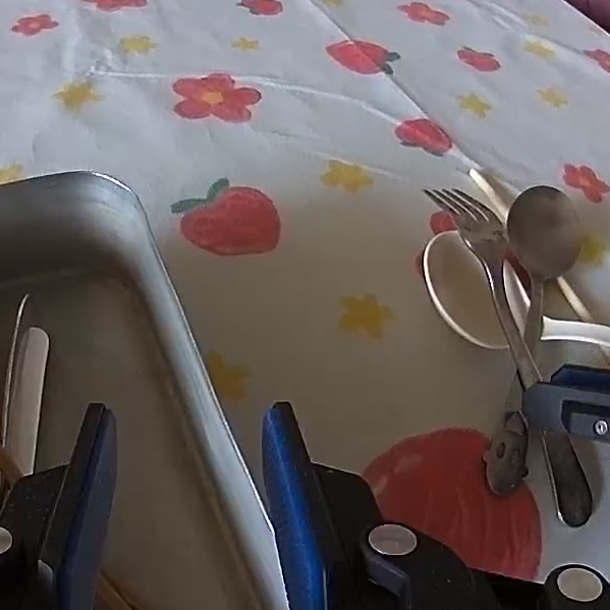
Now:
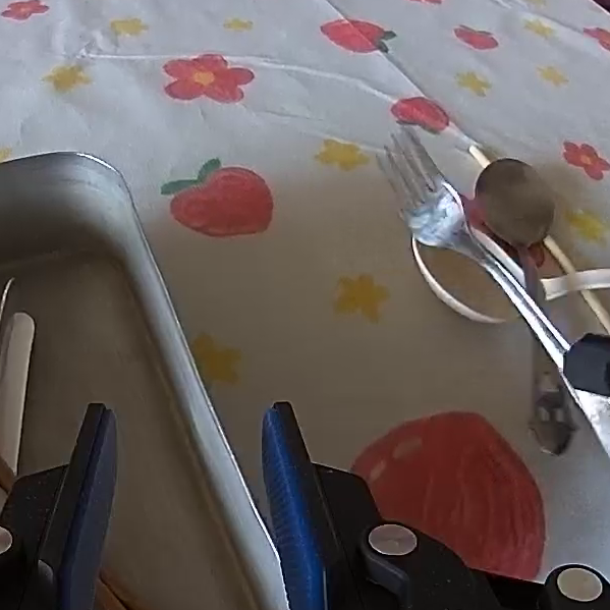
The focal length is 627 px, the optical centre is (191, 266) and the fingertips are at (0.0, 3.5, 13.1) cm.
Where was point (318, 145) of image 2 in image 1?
[323, 166]
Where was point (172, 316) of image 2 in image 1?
[186, 333]
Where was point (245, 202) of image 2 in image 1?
[253, 221]
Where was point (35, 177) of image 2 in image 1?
[49, 196]
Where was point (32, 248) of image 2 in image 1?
[45, 265]
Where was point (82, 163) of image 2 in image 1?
[96, 182]
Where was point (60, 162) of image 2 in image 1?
[74, 181]
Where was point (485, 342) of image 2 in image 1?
[484, 365]
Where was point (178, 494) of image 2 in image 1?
[189, 507]
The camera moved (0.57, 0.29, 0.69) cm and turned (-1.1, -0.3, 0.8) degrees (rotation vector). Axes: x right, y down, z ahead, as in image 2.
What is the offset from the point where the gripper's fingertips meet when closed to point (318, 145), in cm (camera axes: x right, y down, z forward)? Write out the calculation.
Same point in image 1: (323, 166)
Lens distortion: small
With the camera's turn undone = (323, 166) rotated by (1.1, 0.3, -0.8) degrees = (325, 152)
Parallax in x = 325 - 318 = 7 px, too small to triangulate
Estimated depth ≈ 32.4 cm
Right of the camera ≈ 6.7 cm
Down from the camera ≈ -6.4 cm
Offset = (right, down, depth) - fingertips = (6.7, -6.4, 32.4) - (0.0, 3.5, 13.1) = (6.7, -9.9, 19.3) cm
Would closing now pinch that exact spot? no
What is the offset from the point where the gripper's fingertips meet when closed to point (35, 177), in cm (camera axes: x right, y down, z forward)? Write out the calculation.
Same point in image 1: (49, 196)
Lens distortion: too large to triangulate
Estimated depth ≈ 23.4 cm
Right of the camera ≈ -6.0 cm
Down from the camera ≈ -3.4 cm
Offset = (right, down, depth) - fingertips = (-6.0, -3.4, 23.4) - (0.0, 3.5, 13.1) = (-6.0, -6.9, 10.3) cm
Would closing now pinch that exact spot? no
